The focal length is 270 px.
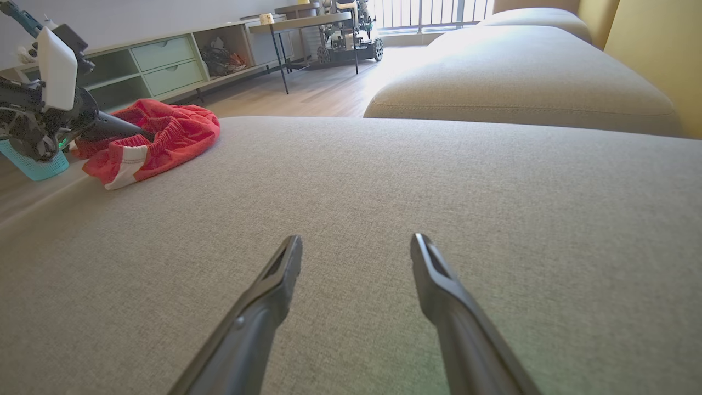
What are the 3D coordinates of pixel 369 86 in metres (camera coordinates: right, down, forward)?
(0.137, -0.833, 2.035)

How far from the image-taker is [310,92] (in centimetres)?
208.0

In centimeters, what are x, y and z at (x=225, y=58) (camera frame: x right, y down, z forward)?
(-106.6, -119.0, 229.4)

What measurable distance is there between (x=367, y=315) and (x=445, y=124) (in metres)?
0.257

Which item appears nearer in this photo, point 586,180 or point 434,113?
point 586,180

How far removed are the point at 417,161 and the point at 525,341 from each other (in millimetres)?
164

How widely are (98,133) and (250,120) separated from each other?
0.644ft

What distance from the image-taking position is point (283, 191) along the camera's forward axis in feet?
0.768

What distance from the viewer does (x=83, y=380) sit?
0.133 m

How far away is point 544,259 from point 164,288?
22.1cm

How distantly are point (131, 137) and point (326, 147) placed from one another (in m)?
0.215

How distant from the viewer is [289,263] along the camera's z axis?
0.096m

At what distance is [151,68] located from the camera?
1773mm

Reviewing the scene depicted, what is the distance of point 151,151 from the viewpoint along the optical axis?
0.970 ft

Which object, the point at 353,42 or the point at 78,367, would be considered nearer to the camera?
the point at 78,367

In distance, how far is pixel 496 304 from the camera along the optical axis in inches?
5.04

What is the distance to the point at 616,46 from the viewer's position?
922 mm

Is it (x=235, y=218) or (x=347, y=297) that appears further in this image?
(x=235, y=218)

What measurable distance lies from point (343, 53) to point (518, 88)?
101.20 inches

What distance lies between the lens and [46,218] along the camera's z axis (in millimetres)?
268

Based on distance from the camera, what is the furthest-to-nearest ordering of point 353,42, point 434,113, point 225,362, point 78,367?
point 353,42, point 434,113, point 78,367, point 225,362

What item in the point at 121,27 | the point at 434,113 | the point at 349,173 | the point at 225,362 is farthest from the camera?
the point at 121,27

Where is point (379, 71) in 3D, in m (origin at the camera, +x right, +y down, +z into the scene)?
(0.249, -1.119, 2.397)
